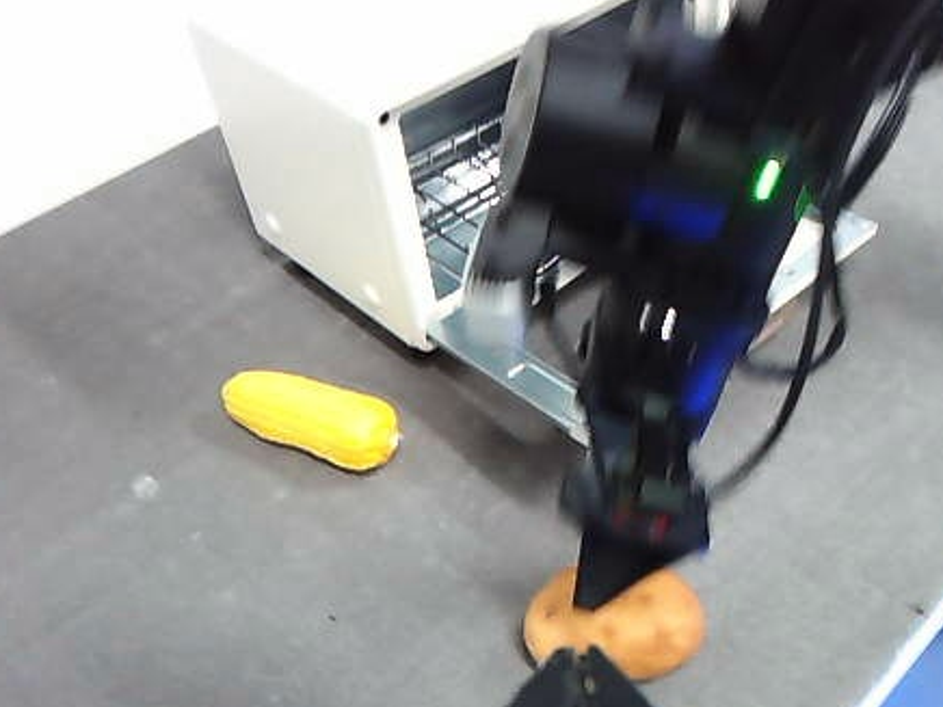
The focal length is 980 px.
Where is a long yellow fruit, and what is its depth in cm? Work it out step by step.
Pixel: (347, 427)
Endpoints: (301, 447), (320, 383)
Size in pixels = √((320 − 301)² + (447 − 383)²) = 67 px
Actual size ≈ 4.3 cm
Distance from the camera = focal length × actual size ÷ size in pixels = 980 × 4.3 ÷ 67 = 62.9 cm
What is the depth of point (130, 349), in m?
0.719
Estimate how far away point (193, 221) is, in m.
0.818
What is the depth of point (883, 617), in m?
0.540
